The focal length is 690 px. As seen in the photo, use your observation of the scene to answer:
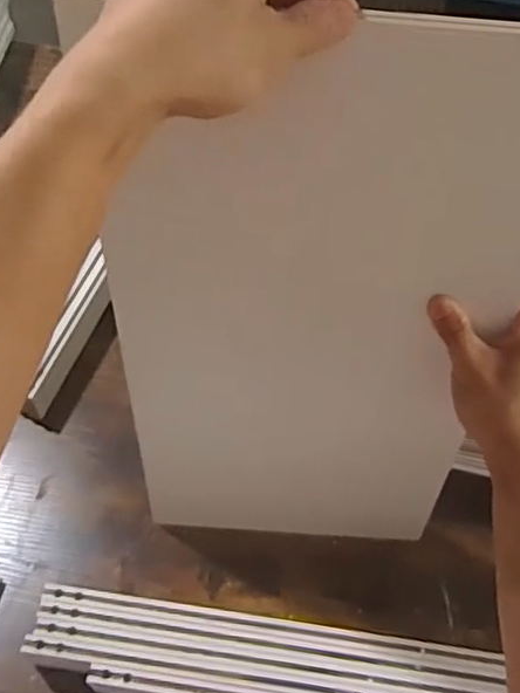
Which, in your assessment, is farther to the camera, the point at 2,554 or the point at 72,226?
the point at 2,554

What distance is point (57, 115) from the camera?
0.857 ft

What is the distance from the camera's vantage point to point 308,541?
30.04 inches

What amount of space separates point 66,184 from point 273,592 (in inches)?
22.23

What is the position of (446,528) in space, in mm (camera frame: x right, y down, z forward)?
(212, 206, 764)

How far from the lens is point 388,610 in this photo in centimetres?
71.7

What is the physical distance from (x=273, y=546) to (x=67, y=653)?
23.5cm

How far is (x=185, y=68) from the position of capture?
283 millimetres

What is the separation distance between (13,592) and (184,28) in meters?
0.618

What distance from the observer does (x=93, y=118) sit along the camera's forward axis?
0.870 ft

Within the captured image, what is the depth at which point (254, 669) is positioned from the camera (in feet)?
2.119

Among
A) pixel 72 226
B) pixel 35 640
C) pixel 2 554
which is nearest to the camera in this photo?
pixel 72 226

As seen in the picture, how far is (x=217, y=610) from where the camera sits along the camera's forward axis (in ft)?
2.233

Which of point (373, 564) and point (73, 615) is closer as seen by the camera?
point (73, 615)

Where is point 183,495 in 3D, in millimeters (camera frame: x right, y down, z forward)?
(-73, 145, 669)

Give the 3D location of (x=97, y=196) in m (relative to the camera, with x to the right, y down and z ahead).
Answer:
(-0.066, -0.062, 0.287)

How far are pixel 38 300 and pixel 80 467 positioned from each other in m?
0.575

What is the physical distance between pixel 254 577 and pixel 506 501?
346 millimetres

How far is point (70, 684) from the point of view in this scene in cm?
65.8

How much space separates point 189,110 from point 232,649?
0.533 meters

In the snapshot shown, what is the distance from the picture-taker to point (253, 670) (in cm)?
64.5

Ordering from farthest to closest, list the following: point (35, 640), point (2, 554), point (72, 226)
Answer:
point (2, 554)
point (35, 640)
point (72, 226)

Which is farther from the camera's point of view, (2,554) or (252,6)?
(2,554)
